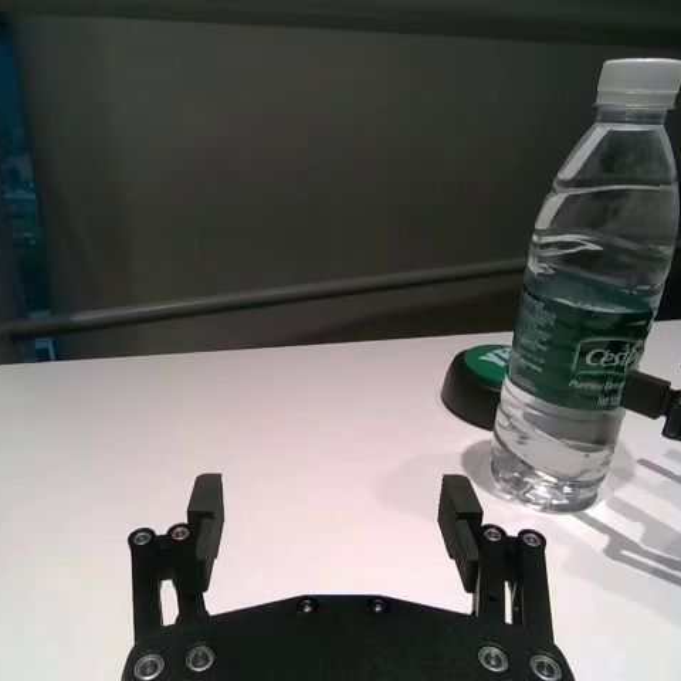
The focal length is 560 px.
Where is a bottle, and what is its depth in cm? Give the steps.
Pixel: (585, 298)
Edges: (536, 509), (649, 58)
Apparent size = √((649 - 536)² + (509 - 58)²) = 465 px
Actual size ≈ 23.4 cm
Depth = focal length · actual size / apparent size = 560 · 23.4 / 465 = 28.2 cm
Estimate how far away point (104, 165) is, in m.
0.802
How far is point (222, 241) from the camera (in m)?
0.899
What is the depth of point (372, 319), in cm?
105.3
